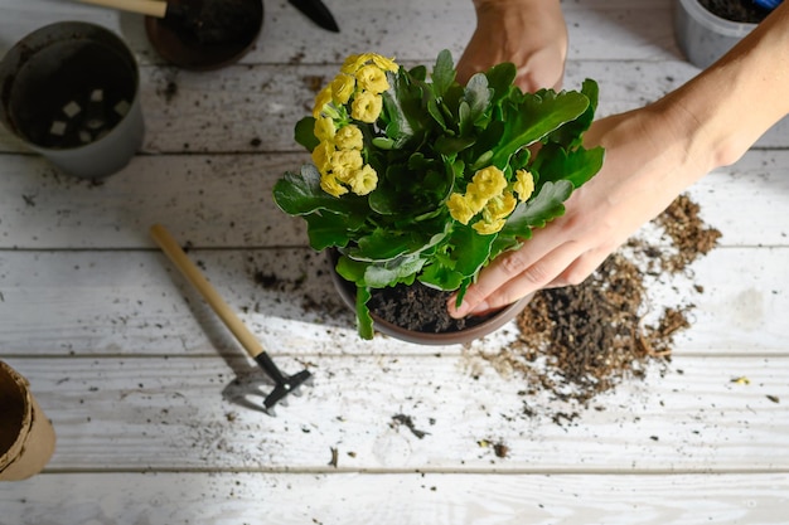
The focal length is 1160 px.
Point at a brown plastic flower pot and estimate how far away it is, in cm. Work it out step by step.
Position in the image: (424, 335)
Edges: (340, 297), (514, 317)
Span in pixels = √((514 - 340)² + (317 - 297)²) = 175 px
True span ≈ 12.8 cm
Distance from the camera = focal length · true span / span in pixels = 1160 · 12.8 / 175 = 84.8 cm
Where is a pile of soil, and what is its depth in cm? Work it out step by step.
Position in the image: (606, 319)
Edges: (526, 392), (710, 228)
Span in pixels = √((710 - 526)² + (392 - 228)²) = 246 px
True span ≈ 20.2 cm
Distance from the camera = focal length · true span / span in pixels = 1160 · 20.2 / 246 = 95.3 cm
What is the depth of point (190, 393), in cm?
95.1
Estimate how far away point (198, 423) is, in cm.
94.4
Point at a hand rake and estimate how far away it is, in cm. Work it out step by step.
Position in the image: (231, 320)
Edges: (153, 227), (294, 393)
Span in pixels = √((294 - 153)² + (393 - 227)²) = 218 px
True span ≈ 17.7 cm
Distance from the camera = focal length · true span / span in pixels = 1160 · 17.7 / 218 = 94.2 cm
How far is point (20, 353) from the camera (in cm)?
96.4
